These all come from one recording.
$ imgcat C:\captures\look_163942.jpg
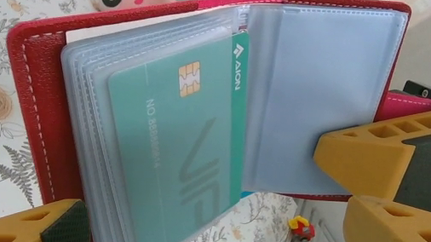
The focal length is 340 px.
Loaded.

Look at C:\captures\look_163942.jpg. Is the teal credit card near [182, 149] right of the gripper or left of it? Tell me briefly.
Hmm, left.
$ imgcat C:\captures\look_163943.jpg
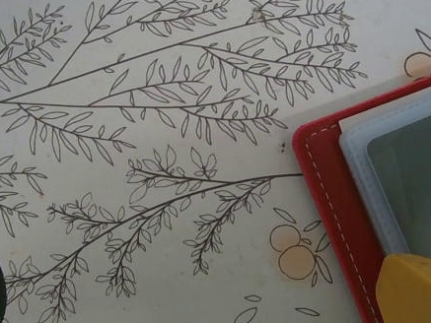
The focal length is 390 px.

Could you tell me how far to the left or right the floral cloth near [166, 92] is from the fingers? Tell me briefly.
0.7 cm to the left, approximately.
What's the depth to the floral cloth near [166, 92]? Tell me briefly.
Somewhere near 11.6 cm.
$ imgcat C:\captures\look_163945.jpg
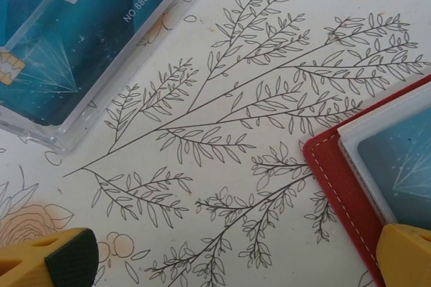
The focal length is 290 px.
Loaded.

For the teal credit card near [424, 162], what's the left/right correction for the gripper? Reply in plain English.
5.9 cm to the right to line up with the teal credit card near [424, 162].
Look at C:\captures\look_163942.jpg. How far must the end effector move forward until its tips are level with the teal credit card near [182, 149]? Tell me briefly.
3.0 cm more.
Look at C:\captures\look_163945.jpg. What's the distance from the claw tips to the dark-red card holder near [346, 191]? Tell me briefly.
Something like 4.2 cm.
